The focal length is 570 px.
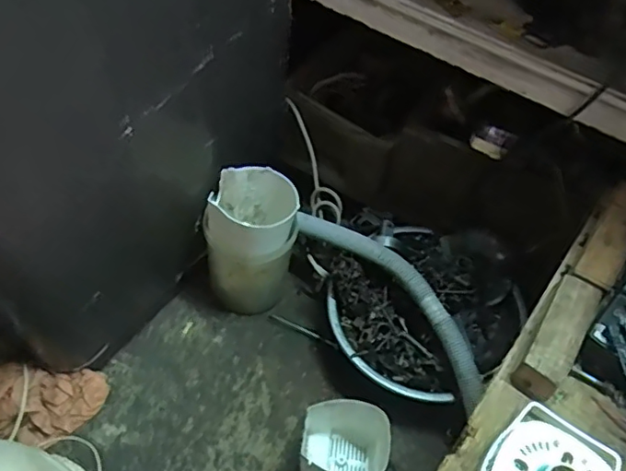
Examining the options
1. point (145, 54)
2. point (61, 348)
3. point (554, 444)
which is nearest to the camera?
point (554, 444)

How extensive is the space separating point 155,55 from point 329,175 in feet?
1.402

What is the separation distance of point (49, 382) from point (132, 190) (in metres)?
0.303

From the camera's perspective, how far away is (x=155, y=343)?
89.6cm

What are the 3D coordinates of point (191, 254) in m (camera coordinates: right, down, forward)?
(-0.196, 0.032, 0.908)

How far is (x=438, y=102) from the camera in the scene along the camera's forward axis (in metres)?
0.907

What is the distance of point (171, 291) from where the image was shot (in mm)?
933

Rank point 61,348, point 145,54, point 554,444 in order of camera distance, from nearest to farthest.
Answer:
point 554,444, point 145,54, point 61,348

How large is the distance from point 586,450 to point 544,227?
38.9cm

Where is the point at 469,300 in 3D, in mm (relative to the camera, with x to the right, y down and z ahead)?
(226, 96, 839)

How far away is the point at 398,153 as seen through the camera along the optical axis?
3.005ft

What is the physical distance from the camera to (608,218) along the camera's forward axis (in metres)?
0.641

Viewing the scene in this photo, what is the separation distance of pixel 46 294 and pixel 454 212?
0.622 meters

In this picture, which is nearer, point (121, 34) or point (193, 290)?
point (121, 34)

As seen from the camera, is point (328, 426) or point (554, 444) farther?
point (328, 426)

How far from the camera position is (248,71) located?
784 millimetres

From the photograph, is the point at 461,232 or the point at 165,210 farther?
the point at 461,232

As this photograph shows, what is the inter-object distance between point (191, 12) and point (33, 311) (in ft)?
1.524

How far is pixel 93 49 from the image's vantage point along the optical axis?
1.907 ft

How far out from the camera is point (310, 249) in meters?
1.004

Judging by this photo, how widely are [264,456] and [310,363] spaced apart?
6.38 inches

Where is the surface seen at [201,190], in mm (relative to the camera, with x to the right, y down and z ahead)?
(-165, -65, 836)

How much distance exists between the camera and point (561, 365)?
1.751 ft
